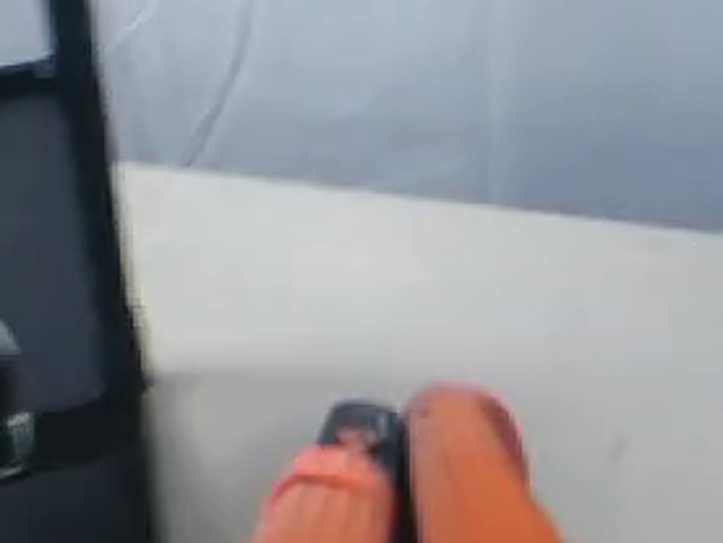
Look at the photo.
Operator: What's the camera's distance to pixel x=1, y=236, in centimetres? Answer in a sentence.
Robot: Relative to the camera, pixel x=1, y=236 sits at a depth of 47.6 centimetres.
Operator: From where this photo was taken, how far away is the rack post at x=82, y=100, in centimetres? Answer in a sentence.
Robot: Seen from the camera, the rack post at x=82, y=100 lies at a depth of 32.9 centimetres.
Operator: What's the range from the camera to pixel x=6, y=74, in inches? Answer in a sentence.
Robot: The range from the camera to pixel x=6, y=74 is 22.8 inches.
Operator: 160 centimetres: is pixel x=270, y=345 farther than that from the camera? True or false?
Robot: false
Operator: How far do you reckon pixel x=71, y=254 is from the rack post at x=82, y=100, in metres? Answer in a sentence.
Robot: The segment joining pixel x=71, y=254 and the rack post at x=82, y=100 has a length of 0.133 metres.
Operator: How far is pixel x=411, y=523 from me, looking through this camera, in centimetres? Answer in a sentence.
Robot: From where the picture was taken, pixel x=411, y=523 is about 9.6 centimetres away.
